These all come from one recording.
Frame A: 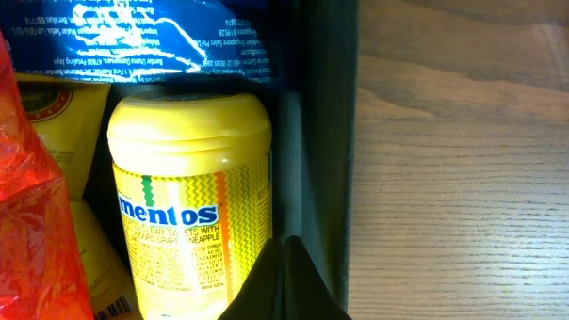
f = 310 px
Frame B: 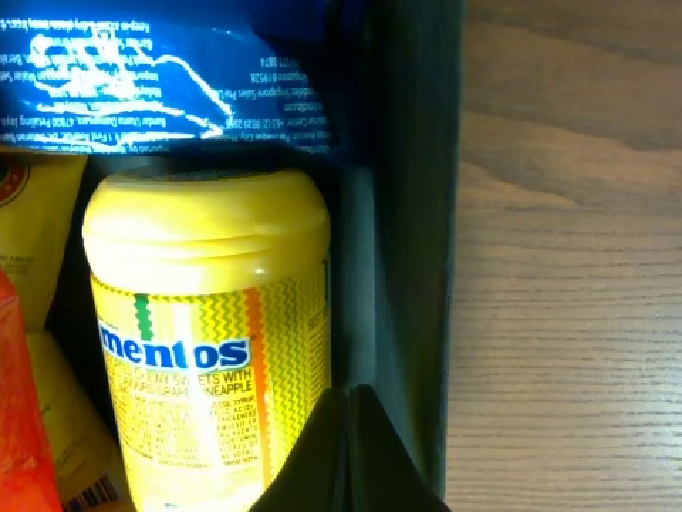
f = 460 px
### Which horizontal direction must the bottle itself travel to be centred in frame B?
right

